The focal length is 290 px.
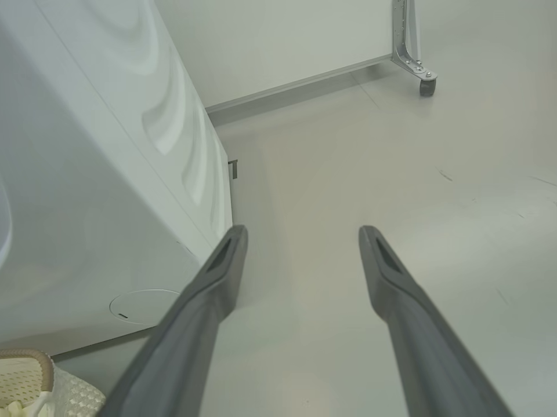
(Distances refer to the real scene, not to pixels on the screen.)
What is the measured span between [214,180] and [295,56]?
20.35 inches

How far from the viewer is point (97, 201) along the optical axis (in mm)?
290

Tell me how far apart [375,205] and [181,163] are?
382 millimetres

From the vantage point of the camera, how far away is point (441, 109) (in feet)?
2.523

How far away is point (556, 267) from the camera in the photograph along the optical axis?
39.8 centimetres

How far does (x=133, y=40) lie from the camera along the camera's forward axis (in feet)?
1.364

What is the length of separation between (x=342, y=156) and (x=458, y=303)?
0.447m

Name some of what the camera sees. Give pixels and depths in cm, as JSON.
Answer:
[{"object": "castor", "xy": [427, 86], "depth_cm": 81.2}, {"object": "white washing machine", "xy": [65, 190], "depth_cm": 27.5}]

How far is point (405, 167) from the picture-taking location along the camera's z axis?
645 mm

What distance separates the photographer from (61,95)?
229 mm

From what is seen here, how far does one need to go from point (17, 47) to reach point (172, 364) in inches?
10.08

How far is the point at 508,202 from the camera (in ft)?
1.651

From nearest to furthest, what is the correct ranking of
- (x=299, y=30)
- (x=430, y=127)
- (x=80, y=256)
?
(x=80, y=256) → (x=430, y=127) → (x=299, y=30)

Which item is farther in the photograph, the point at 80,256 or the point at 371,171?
the point at 371,171

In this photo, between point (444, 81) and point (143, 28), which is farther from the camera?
point (444, 81)

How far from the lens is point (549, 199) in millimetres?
484

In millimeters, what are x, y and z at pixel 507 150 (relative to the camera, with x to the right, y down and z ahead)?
(497, -128, 599)

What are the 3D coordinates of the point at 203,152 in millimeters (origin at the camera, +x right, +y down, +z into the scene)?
(-154, -114, 603)
